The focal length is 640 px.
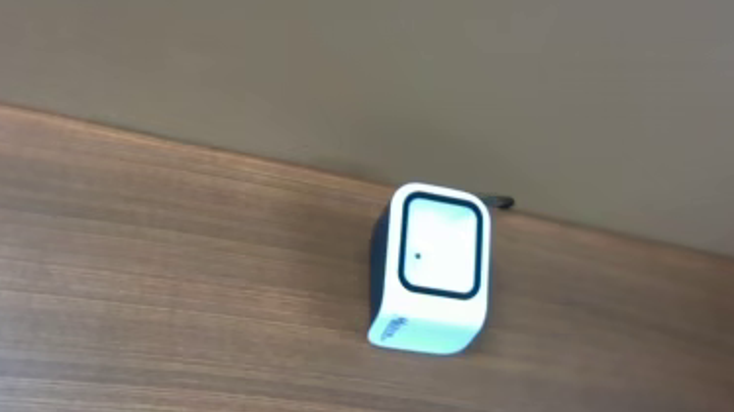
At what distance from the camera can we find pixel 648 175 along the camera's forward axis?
640mm

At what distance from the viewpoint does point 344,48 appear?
20.17 inches

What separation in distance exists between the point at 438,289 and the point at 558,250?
8.38 inches

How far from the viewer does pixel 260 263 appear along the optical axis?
551mm

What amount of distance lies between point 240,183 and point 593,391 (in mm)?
377

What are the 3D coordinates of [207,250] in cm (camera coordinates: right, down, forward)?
(-13.9, 3.8, 54.2)

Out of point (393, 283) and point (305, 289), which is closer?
point (393, 283)

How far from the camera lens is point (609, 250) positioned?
2.292ft

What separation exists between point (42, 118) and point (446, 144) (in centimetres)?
37.2

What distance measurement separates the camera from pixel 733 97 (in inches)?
21.85

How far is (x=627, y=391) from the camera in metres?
0.600

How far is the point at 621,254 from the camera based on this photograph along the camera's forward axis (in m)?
0.700

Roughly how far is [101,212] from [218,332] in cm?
14.7

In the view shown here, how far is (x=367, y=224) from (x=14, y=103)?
0.344 metres

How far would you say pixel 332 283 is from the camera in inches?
22.18

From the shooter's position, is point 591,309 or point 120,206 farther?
point 591,309

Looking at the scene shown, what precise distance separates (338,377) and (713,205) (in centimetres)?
43.1

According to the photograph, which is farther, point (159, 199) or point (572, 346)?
point (572, 346)

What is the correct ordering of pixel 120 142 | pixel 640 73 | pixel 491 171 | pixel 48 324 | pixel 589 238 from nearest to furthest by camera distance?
pixel 48 324, pixel 640 73, pixel 120 142, pixel 491 171, pixel 589 238

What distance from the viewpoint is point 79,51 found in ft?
1.677

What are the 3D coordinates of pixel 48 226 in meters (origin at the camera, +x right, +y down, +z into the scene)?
(-0.264, 0.017, 0.505)

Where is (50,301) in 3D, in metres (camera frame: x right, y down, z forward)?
(-0.246, 0.074, 0.471)

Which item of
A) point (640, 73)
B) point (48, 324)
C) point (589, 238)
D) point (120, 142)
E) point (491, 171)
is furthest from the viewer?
point (589, 238)
